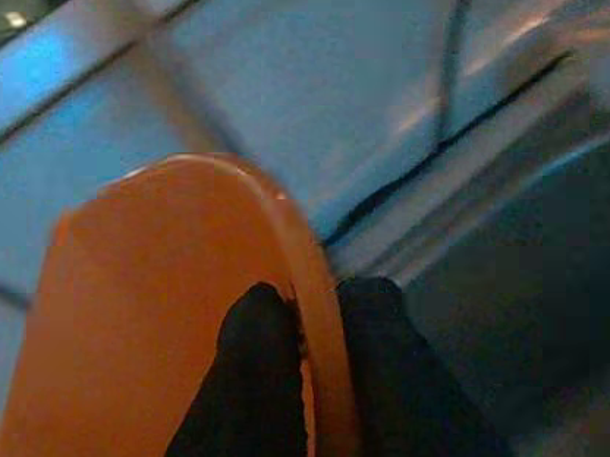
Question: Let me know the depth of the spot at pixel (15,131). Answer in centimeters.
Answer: The camera is 34 cm from the spot at pixel (15,131).

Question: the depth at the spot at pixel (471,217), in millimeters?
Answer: Maybe 376 mm.

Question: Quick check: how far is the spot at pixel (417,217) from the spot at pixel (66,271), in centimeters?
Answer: The distance is about 27 cm.

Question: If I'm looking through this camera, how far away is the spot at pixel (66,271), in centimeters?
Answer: About 19 cm from the camera.

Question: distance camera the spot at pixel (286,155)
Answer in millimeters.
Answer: 429 mm from the camera.

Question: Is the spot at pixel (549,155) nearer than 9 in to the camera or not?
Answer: no

